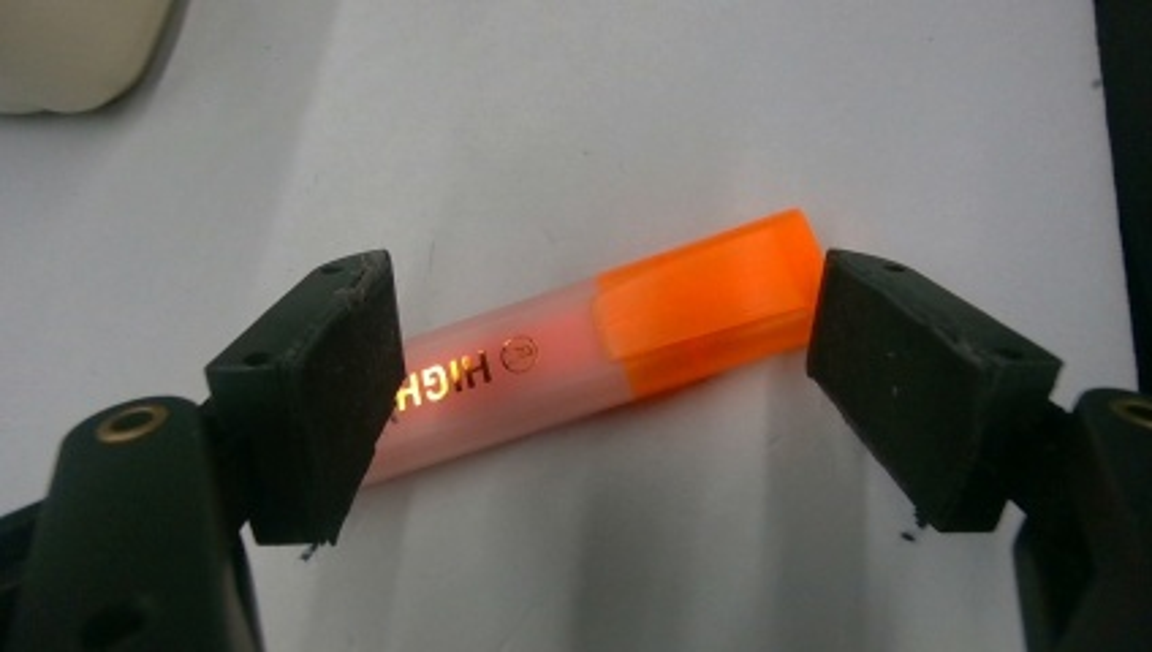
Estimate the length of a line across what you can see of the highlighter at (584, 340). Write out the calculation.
Physical size ≈ 2.4 cm
Opposite edges: (568, 290), (606, 406)
Apparent size = √((606 − 568)² + (406 − 290)²) = 122 px
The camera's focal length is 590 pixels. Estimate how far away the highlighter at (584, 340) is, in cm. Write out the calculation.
Depth = focal length × physical size / apparent size = 590 × 2.4 / 122 = 11.6 cm
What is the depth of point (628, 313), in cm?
10.9
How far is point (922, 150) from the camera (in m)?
0.118
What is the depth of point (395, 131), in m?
0.147
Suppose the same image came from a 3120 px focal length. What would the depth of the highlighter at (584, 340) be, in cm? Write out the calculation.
Depth = focal length × physical size / apparent size = 3120 × 2.4 / 122 = 61.4 cm
